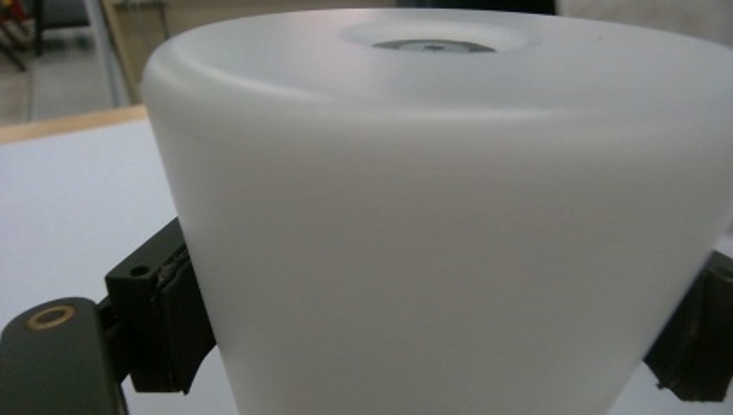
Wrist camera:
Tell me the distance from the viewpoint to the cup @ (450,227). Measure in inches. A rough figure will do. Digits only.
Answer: 2
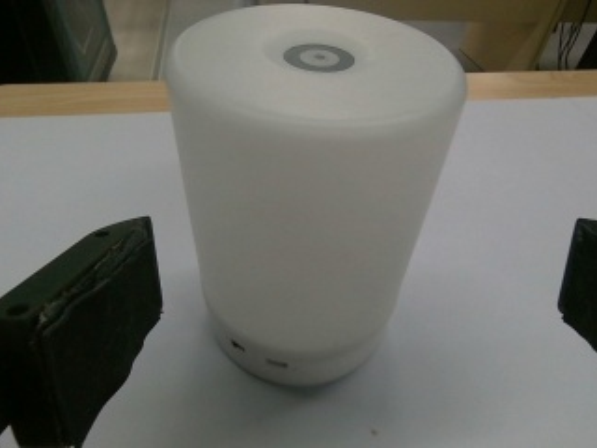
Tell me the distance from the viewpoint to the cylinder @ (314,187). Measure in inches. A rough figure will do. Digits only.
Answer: 4
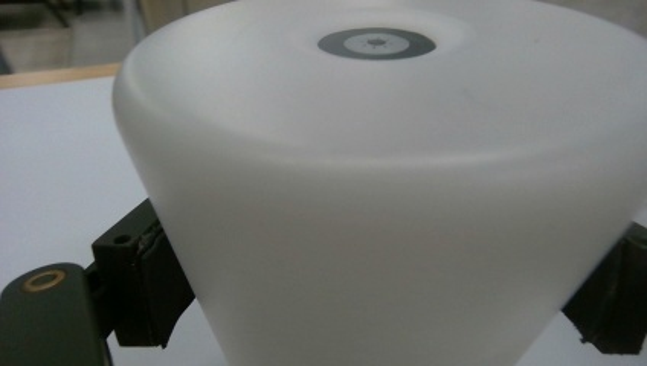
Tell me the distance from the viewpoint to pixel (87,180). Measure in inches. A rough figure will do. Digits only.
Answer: 8
